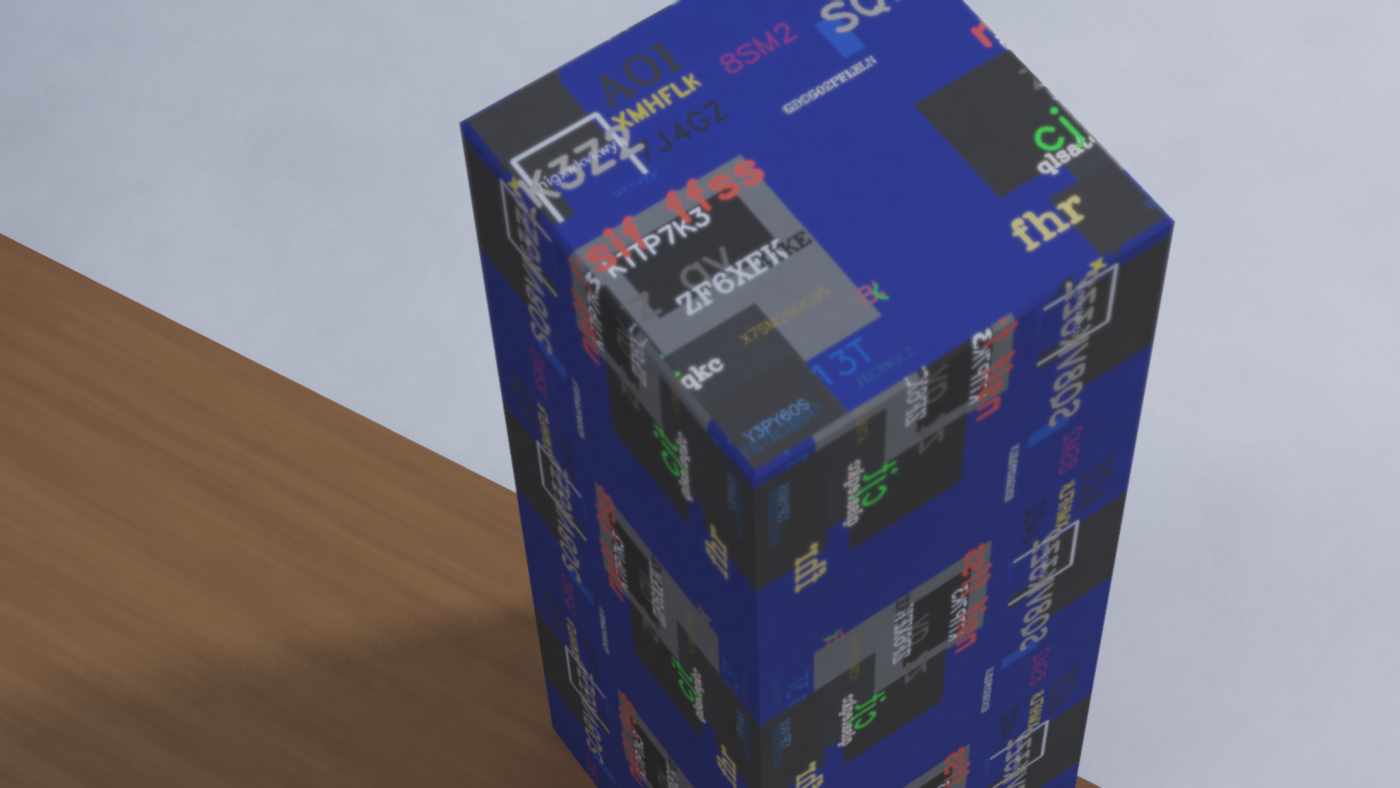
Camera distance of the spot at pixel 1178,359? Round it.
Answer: 65cm.
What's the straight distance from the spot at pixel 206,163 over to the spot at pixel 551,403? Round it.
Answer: 23cm.
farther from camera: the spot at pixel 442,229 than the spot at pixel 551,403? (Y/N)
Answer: Y.
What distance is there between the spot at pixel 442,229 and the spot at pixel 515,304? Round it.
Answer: 21cm.
